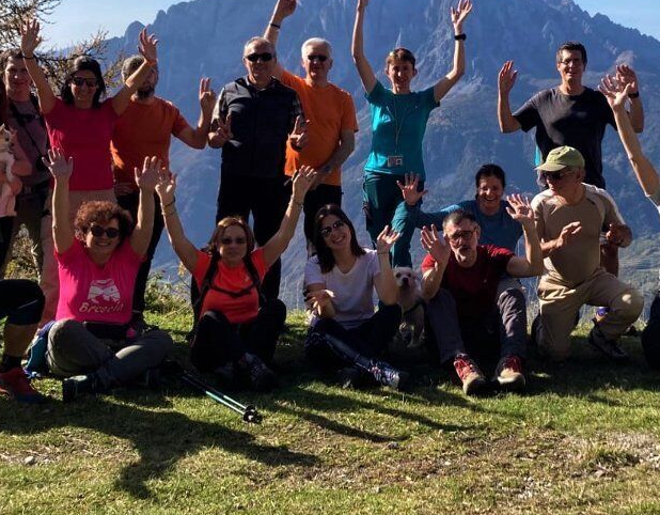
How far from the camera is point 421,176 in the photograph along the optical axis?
29.9 ft

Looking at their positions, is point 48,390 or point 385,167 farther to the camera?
point 385,167

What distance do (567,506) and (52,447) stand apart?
3.93 meters

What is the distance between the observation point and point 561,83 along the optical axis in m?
9.20

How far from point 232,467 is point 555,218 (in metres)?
4.27

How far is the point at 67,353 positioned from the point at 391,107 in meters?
4.56

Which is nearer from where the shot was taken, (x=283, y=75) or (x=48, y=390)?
(x=48, y=390)

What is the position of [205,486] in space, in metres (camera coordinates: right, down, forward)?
(-0.84, 1.55, 5.77)

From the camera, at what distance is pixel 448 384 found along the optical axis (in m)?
7.80

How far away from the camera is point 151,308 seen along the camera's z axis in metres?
13.8

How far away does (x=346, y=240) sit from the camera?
823cm

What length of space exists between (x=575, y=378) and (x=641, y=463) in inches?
79.2

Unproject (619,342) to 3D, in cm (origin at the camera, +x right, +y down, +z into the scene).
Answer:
(333, 97, 904)

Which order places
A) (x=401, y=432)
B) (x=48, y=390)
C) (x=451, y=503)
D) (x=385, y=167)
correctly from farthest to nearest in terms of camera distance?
(x=385, y=167)
(x=48, y=390)
(x=401, y=432)
(x=451, y=503)

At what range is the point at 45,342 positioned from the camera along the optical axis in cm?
768

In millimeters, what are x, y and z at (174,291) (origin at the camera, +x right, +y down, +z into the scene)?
(-5014, 1037, 26950)

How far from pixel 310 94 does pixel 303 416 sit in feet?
13.5

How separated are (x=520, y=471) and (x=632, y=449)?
981mm

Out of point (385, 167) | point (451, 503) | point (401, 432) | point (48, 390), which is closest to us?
point (451, 503)

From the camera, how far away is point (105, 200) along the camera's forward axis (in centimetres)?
856

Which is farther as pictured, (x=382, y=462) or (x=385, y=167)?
(x=385, y=167)

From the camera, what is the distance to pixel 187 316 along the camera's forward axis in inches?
488

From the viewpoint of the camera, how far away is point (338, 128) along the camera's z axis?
9691 millimetres
